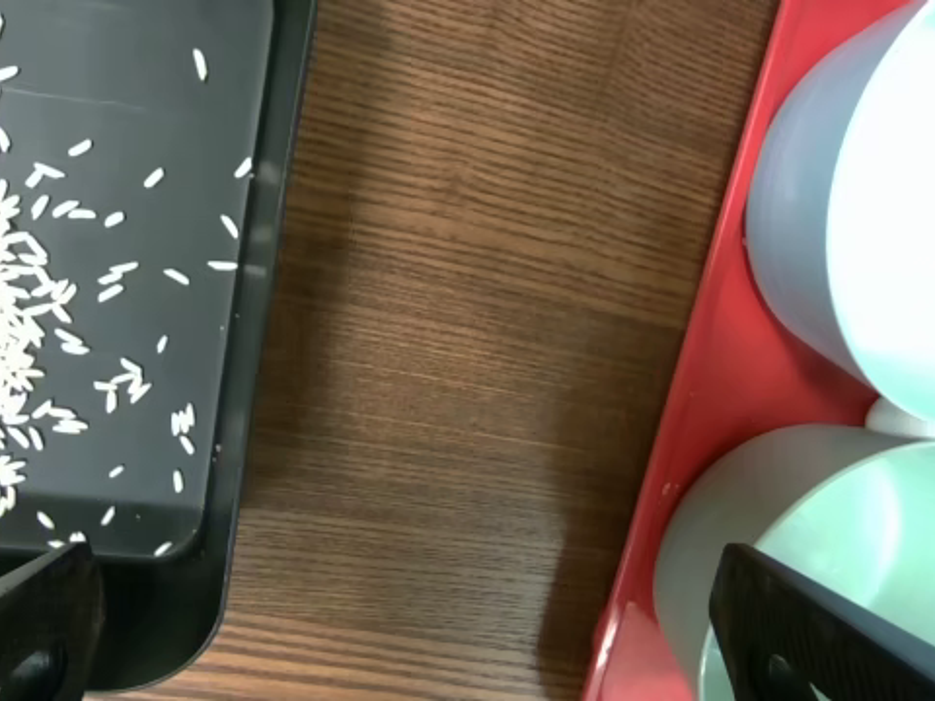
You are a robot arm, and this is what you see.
<question>Tell me whether the jaws would still fall short of the red tray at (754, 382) once pushed 20 centimeters along their axis. Return a boolean.</question>
<answer>False</answer>
<question>Does the end effector have to travel left to line up with the red tray? Return a boolean.</question>
<answer>False</answer>
